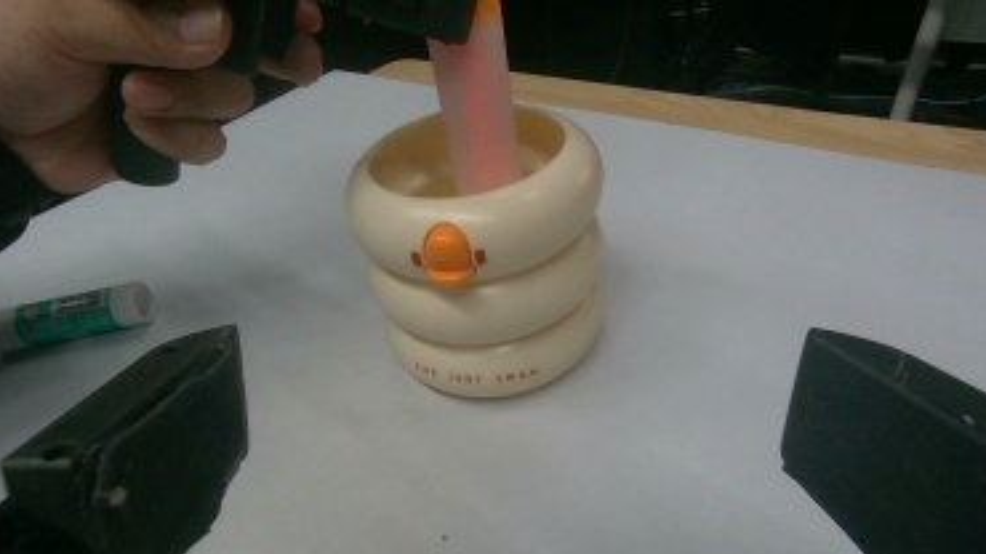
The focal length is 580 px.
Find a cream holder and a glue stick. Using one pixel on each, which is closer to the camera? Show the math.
Cream holder: pixel (489, 259), depth ≈ 19.8 cm
Glue stick: pixel (97, 312), depth ≈ 32.8 cm
Compare the depths: 19.8 < 32.8
Closer: cream holder
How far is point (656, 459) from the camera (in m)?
0.222
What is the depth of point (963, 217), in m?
0.294
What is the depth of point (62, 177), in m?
0.221
